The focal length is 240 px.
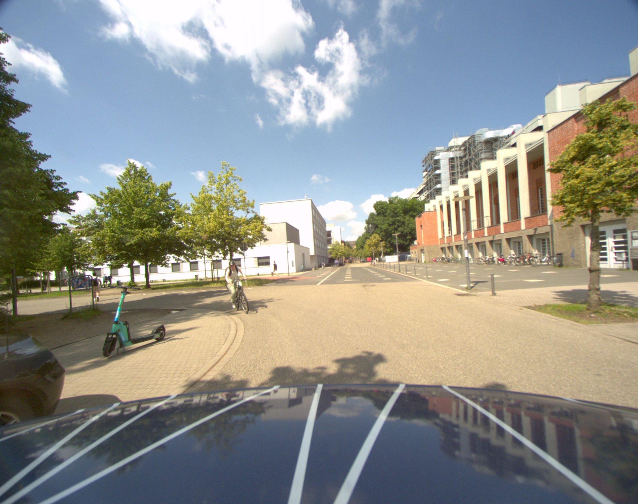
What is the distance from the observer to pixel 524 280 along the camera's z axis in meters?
11.3

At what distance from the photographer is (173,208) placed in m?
17.8

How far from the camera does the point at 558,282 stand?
9953 millimetres

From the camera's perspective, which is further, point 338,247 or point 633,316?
point 338,247

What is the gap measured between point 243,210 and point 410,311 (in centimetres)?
1368

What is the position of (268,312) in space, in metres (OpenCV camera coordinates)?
(-1.68, 2.03, 7.97)

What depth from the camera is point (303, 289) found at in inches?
552

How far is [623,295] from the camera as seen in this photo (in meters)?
7.07

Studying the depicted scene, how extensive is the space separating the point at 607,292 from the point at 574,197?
4342 millimetres

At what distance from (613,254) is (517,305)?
1131cm

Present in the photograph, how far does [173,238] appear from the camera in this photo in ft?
60.5

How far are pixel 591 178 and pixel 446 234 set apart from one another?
3707 cm

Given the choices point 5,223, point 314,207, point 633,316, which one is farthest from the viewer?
point 314,207

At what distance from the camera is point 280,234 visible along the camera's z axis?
39461mm

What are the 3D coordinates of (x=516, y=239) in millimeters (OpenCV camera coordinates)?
(19032, -1143, 23376)

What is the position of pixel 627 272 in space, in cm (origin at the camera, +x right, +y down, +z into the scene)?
(1420, 93, 1106)

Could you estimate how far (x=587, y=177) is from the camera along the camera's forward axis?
16.6 ft

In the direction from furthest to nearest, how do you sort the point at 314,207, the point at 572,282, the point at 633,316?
the point at 314,207 → the point at 572,282 → the point at 633,316

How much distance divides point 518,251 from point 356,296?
73.5ft

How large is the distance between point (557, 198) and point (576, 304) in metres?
3.09

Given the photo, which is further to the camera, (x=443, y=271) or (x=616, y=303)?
(x=443, y=271)

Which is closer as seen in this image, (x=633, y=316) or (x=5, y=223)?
(x=633, y=316)

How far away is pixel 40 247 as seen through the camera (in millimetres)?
7529
